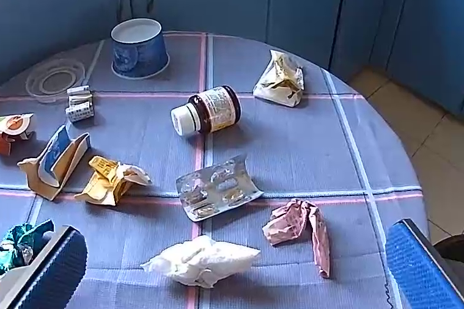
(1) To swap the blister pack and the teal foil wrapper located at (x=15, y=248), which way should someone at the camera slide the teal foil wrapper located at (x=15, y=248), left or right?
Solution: right
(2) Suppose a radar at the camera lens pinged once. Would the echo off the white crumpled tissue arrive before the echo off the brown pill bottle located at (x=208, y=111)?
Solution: yes
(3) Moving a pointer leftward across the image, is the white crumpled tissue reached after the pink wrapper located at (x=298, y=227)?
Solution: yes
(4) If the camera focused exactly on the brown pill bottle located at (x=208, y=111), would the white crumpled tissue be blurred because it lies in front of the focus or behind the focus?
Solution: in front of the focus
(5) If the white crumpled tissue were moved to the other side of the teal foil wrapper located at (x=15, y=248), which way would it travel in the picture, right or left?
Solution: left
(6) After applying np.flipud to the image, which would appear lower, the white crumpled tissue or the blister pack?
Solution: the blister pack
